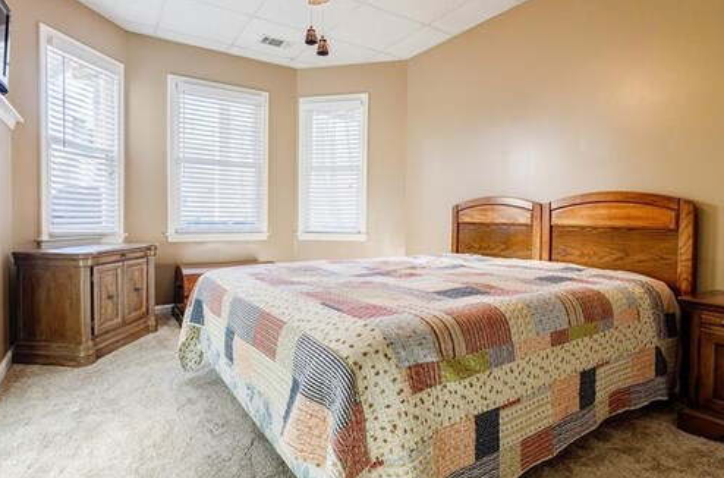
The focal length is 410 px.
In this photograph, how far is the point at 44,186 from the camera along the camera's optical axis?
9.73 feet

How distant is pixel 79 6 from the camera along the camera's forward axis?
126 inches

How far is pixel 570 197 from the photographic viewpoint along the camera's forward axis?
3.02m

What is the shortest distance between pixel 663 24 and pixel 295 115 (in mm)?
3439

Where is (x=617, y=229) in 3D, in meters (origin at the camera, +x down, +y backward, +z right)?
(-0.07, -2.75, 1.65)

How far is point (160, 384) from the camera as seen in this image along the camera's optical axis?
2.42 m

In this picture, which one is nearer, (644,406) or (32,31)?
(644,406)

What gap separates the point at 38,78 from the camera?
2.89m

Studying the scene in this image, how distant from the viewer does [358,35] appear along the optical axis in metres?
3.89

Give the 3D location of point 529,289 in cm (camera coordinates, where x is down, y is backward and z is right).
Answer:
(23, -190, 75)

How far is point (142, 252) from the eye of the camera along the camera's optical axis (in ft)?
10.7

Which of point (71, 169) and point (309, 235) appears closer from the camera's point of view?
point (71, 169)

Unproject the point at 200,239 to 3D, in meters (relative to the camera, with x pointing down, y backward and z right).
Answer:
(0.01, -4.28, -1.75)

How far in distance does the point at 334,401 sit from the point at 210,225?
3656 millimetres

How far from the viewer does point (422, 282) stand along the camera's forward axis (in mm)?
2114

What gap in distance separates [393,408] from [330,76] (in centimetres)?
428

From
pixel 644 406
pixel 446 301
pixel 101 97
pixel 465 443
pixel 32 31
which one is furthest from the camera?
pixel 101 97

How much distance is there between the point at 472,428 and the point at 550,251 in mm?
2102

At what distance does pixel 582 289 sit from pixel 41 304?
328 centimetres

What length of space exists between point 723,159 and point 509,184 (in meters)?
1.38

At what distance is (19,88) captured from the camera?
272cm

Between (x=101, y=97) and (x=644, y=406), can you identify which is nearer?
(x=644, y=406)

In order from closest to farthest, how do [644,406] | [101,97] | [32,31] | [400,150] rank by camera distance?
1. [644,406]
2. [32,31]
3. [101,97]
4. [400,150]
